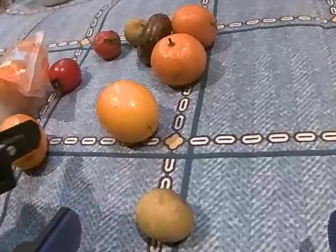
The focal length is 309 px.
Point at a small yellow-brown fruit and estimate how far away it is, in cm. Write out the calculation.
Location: (165, 215)
Opposite edges: (141, 196), (185, 239)
Apparent span = sqrt((185 - 141)**2 + (239 - 196)**2) = 62 px
True span ~ 3.0 cm
Distance = focal length * true span / apparent span = 309 * 3.0 / 62 = 15.0 cm
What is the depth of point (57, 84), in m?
0.241
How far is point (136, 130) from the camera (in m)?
0.181
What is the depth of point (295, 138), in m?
0.173
